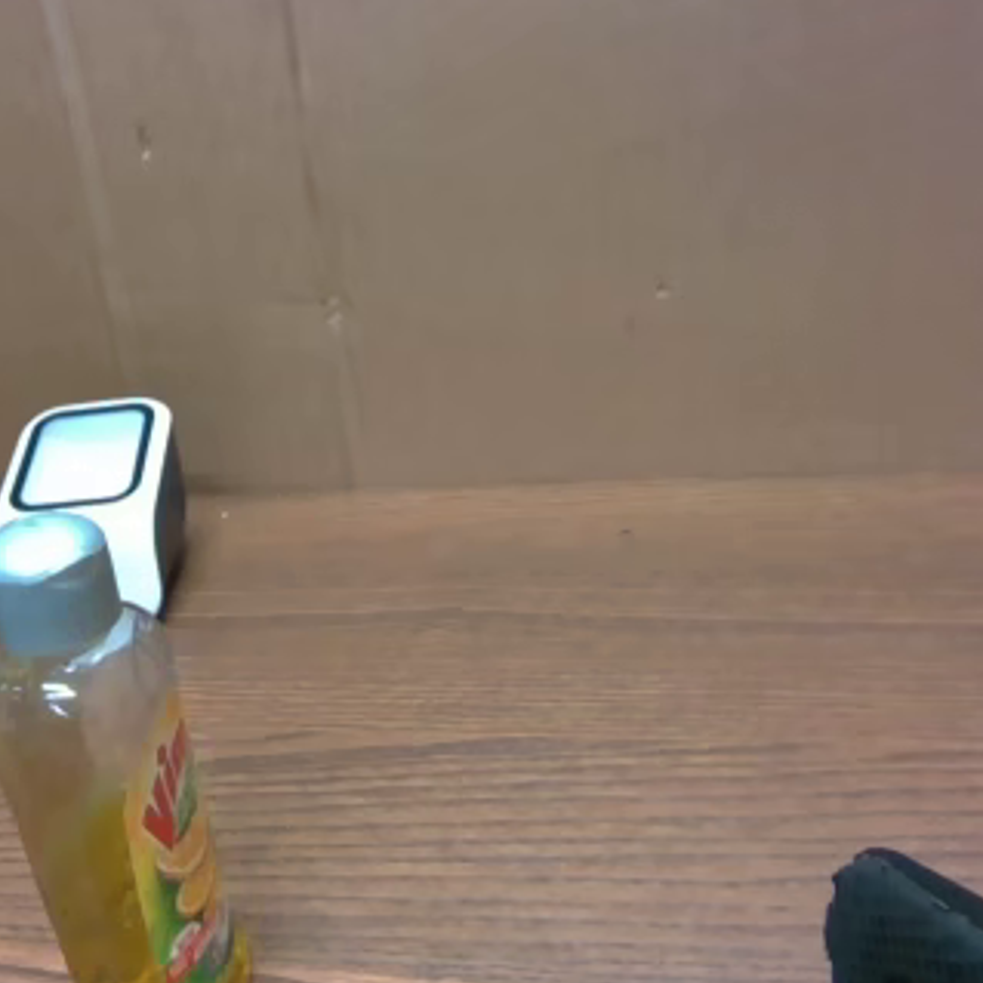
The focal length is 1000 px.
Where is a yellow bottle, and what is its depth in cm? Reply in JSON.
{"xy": [87, 722], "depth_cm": 23.9}
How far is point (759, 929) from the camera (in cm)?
30.7
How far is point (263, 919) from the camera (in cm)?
33.6
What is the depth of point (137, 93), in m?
0.579
